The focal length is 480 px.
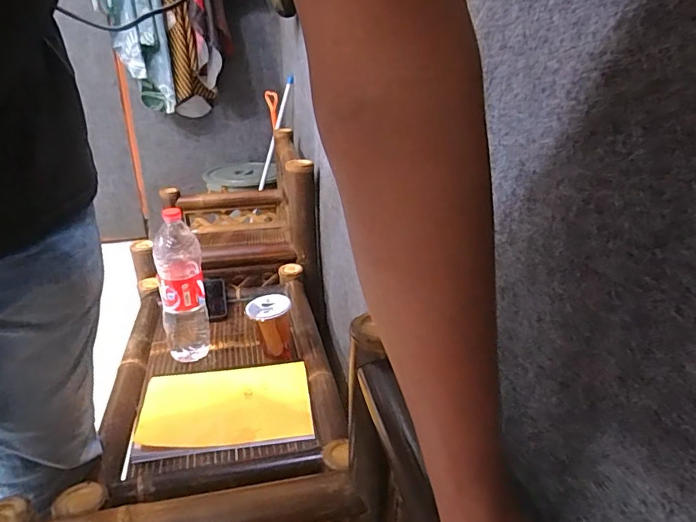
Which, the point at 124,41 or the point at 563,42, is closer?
the point at 563,42

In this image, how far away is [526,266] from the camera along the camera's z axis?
360 millimetres

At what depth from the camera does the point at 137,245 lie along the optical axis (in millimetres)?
1245

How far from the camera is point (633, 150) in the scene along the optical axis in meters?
0.256

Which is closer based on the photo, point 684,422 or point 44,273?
point 684,422

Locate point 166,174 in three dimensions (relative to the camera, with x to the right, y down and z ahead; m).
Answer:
(-0.870, -0.416, 2.278)

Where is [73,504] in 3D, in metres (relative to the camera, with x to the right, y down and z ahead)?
(-0.374, 0.332, 0.648)

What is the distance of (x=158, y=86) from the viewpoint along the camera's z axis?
2.004 meters

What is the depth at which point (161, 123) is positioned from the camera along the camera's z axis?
2239 mm

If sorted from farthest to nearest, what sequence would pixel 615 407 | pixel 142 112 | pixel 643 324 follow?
pixel 142 112, pixel 615 407, pixel 643 324

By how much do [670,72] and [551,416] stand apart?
234 millimetres

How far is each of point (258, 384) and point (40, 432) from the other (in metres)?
0.373

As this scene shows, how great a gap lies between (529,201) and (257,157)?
80.74 inches

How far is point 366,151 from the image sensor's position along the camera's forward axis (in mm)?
227

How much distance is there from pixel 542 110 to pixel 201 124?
214.6cm

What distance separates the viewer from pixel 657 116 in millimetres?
243

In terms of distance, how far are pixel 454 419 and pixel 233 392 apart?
69.5 centimetres

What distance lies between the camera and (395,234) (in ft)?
0.756

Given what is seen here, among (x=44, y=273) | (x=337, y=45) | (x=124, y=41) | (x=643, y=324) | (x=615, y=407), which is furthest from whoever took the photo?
(x=124, y=41)

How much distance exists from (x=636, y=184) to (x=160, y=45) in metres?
2.076

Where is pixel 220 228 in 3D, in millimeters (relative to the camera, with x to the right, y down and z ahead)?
(-477, -123, 1781)

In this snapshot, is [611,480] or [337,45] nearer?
[337,45]

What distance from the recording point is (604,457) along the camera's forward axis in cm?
30.0
